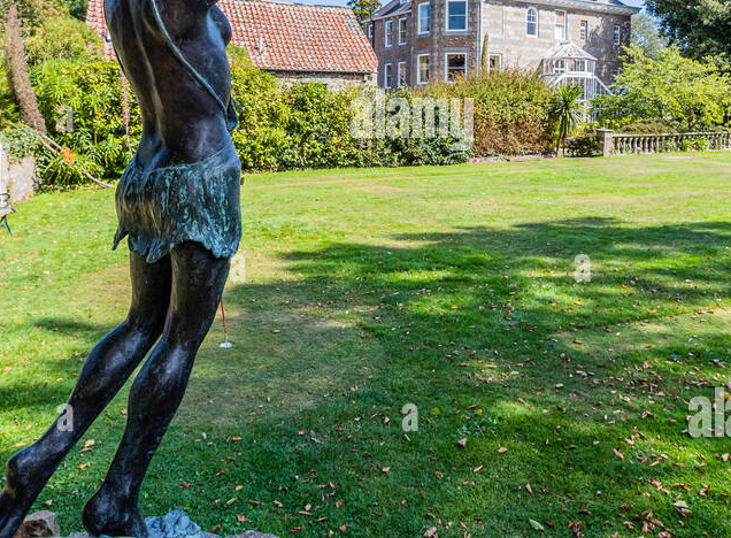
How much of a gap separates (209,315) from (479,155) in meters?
22.4

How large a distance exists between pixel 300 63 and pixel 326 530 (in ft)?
85.1

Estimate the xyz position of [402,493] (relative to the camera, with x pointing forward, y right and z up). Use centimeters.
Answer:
(385, 24, -126)

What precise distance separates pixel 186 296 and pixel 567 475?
2604 millimetres

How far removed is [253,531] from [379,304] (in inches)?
153

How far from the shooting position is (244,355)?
595 centimetres

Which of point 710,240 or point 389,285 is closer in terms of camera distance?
point 389,285

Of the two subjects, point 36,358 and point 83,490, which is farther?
point 36,358

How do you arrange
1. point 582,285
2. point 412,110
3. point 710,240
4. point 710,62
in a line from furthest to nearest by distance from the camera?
point 710,62, point 412,110, point 710,240, point 582,285

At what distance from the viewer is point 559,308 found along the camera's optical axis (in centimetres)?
676

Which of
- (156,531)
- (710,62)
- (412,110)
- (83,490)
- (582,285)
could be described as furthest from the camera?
(710,62)

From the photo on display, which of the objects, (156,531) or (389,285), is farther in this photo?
(389,285)

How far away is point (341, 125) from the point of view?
20.6 m

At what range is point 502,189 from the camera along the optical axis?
15.6m

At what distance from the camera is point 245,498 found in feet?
12.8

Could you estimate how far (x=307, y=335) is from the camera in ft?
21.0

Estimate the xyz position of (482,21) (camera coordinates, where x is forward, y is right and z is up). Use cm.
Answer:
(3430, 686, 1450)

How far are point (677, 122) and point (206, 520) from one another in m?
29.2

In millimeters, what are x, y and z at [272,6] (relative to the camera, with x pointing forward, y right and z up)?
(28403, -4331, 12491)

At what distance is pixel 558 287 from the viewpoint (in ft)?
24.4

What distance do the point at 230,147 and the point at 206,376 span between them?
3.29 metres

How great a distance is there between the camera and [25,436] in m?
4.60

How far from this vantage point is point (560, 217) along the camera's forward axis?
1166 centimetres
